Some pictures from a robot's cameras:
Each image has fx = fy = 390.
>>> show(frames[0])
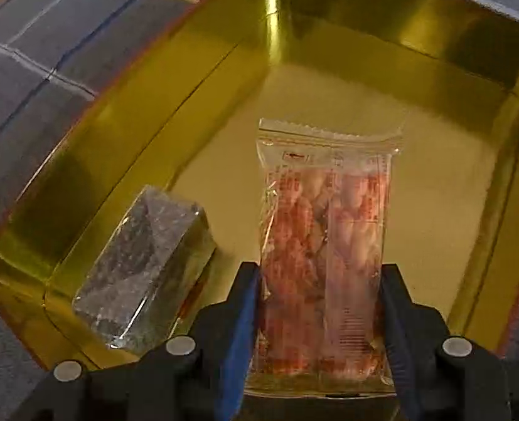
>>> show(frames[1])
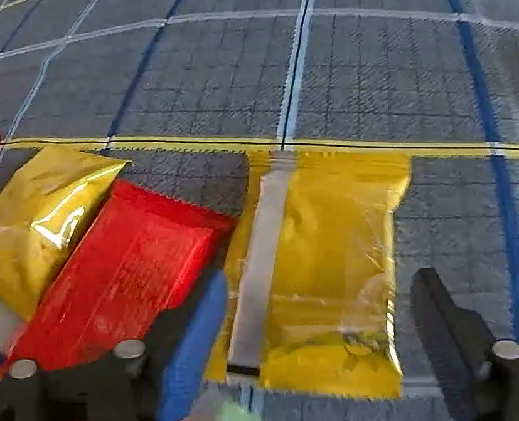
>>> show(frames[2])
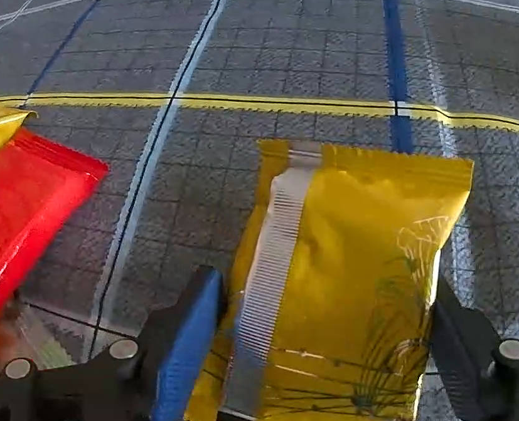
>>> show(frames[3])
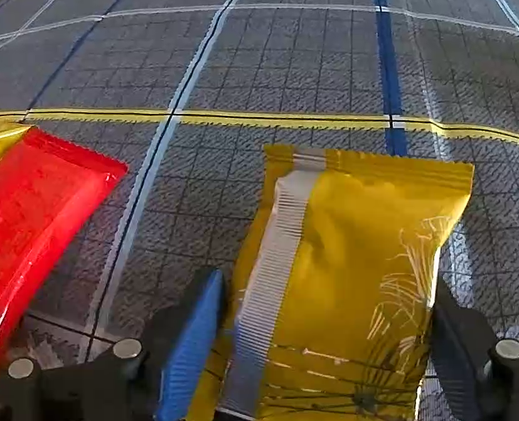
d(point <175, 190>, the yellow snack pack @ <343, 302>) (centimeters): 8.6
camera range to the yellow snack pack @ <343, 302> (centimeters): 10.0
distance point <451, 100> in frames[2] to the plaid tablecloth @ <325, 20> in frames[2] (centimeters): 8.5
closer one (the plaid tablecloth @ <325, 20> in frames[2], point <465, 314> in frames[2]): point <465, 314> in frames[2]
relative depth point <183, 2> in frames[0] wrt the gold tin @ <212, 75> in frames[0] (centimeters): 4.9
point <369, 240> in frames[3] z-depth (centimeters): 10.3
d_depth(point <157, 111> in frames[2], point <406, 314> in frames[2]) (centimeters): 8.1
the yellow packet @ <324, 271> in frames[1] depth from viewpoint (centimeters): 13.6
